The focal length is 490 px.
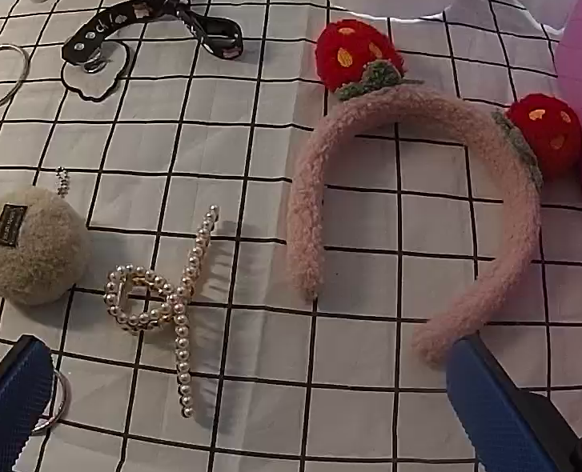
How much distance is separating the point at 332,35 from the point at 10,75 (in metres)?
0.242

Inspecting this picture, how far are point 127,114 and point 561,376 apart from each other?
31.1cm

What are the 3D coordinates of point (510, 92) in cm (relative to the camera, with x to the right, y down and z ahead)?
(15.8, -9.9, 31.5)

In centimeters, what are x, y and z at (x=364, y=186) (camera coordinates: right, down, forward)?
(4.3, -2.9, 28.5)

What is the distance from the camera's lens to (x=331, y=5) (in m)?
0.340

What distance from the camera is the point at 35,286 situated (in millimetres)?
228

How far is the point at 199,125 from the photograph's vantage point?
29.7cm

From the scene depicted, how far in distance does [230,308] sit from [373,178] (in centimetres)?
11.2

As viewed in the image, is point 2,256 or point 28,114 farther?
point 28,114

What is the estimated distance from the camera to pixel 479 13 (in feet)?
1.130

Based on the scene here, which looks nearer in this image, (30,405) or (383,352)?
(30,405)

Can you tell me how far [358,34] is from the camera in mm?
288

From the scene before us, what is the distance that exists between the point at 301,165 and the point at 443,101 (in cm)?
9.5

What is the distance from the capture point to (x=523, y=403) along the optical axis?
0.083 metres

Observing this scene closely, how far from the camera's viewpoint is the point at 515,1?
0.351 m

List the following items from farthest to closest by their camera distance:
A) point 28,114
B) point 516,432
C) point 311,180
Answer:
1. point 28,114
2. point 311,180
3. point 516,432

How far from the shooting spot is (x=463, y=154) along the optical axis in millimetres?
294

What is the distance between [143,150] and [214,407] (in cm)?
15.9

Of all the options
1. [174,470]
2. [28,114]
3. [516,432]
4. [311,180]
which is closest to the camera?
[516,432]

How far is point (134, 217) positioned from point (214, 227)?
4.8 cm

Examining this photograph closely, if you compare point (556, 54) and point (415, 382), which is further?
point (556, 54)

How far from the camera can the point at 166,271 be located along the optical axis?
261 mm

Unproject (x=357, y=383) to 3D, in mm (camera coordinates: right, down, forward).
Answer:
(35, 75, 242)
